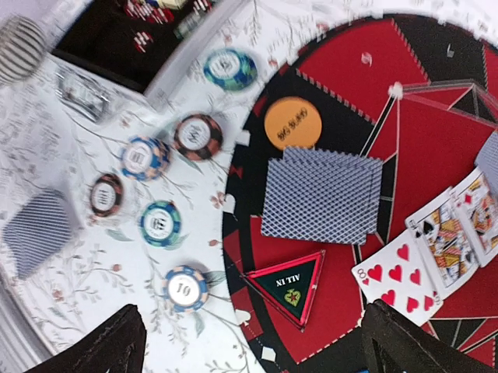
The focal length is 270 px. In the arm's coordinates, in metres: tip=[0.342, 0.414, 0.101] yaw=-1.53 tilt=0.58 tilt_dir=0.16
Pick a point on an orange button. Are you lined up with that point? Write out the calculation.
Orange button: pixel (293, 123)
Spot straight below the gripper: (264, 269)
Offset right in the picture ≈ 0.028 m
Offset up in the picture ≈ 0.119 m
Picture right, in the arm's axes = (cos(yaw), sin(yaw)) = (cos(-1.53), sin(-1.53)) = (0.041, -0.999)
Picture up, in the arm's axes = (-sin(yaw), cos(yaw)) = (0.999, 0.041)
Move = offset right · picture right + offset up · picture up = 0.028 · (0.041, -0.999) + 0.119 · (0.999, 0.041) = (0.120, -0.023) m
New position = tip + move = (0.342, 0.414) + (0.120, -0.023) = (0.462, 0.391) m
Distance to move = √(0.120² + (-0.023)²) = 0.122 m
Lined up (within 0.02 m)? 0.122 ≥ 0.02, so no
